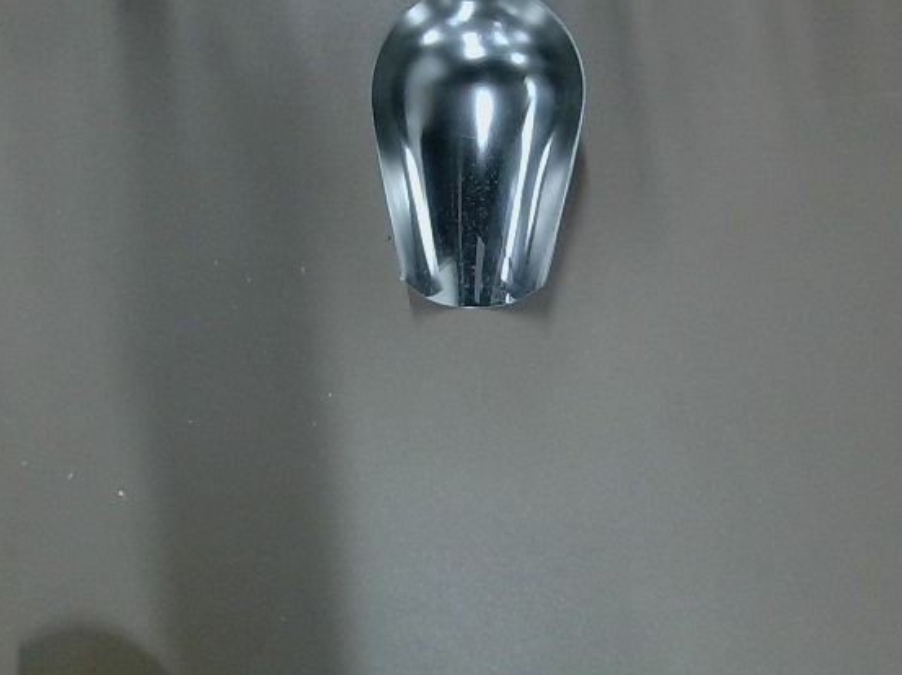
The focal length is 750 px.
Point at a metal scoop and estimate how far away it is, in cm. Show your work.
Location: (478, 172)
Edges: (372, 101), (584, 101)
Apparent size = 584 − 372 = 212 px
True size ≈ 9.5 cm
Depth = focal length × true size / apparent size = 750 × 9.5 / 212 = 33.6 cm
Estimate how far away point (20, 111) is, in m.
0.376
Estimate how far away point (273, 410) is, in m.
0.373
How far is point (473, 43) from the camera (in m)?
0.332
